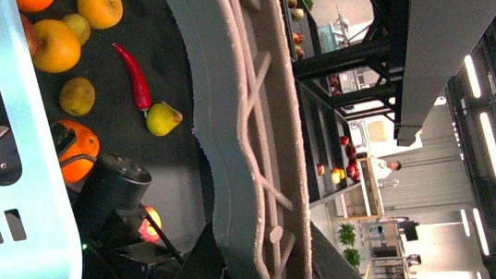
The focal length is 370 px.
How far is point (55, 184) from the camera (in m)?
0.227
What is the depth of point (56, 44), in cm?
55.1
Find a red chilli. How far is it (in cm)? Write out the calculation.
Location: (142, 96)
Edge pixels: (123, 48), (147, 109)
Span in pixels = sqrt((147 - 123)**2 + (109 - 48)**2) = 66 px
Real span ~ 13.6 cm
Distance = focal length * real span / span in pixels = 370 * 13.6 / 66 = 76.2 cm
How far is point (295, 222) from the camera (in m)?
0.069
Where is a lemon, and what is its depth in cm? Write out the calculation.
Location: (77, 95)
Edge pixels: (64, 110), (91, 83)
Span in pixels = sqrt((91 - 64)**2 + (110 - 83)**2) = 38 px
Real span ~ 6.2 cm
Distance = focal length * real span / span in pixels = 370 * 6.2 / 38 = 60.4 cm
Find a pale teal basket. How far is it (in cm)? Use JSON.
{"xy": [38, 267], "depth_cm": 24.2}
